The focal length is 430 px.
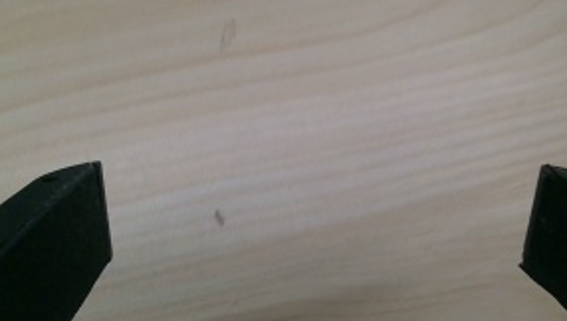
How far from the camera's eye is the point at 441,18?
0.624ft

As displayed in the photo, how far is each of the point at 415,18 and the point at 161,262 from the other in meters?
0.146

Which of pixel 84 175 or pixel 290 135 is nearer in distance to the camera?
pixel 84 175

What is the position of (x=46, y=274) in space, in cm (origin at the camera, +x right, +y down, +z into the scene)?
(-3.8, 1.8, 6.7)

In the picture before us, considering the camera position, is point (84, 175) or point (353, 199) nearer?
point (84, 175)

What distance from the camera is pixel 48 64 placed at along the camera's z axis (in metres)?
0.178

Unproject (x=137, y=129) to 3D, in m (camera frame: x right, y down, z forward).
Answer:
(-0.057, -0.012, 0.165)

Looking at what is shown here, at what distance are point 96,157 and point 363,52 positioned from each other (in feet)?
0.379

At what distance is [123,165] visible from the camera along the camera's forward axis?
15.9 cm

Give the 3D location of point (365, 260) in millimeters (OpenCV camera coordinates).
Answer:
(27, 33, 145)

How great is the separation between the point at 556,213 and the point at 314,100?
10.5 centimetres

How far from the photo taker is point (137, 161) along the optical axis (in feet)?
0.524

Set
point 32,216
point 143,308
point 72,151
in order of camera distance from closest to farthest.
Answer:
point 32,216
point 143,308
point 72,151

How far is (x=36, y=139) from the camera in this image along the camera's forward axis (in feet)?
0.535

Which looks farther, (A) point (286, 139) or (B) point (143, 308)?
(A) point (286, 139)

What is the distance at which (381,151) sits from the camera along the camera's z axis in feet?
0.530

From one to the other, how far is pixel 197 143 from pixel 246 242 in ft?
0.141

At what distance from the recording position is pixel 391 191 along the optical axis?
0.509 feet

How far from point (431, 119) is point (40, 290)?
144mm

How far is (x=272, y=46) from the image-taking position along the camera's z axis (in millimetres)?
183

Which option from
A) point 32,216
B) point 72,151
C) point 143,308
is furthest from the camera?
point 72,151

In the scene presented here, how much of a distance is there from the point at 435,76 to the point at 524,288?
86 mm

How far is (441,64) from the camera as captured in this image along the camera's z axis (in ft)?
0.588
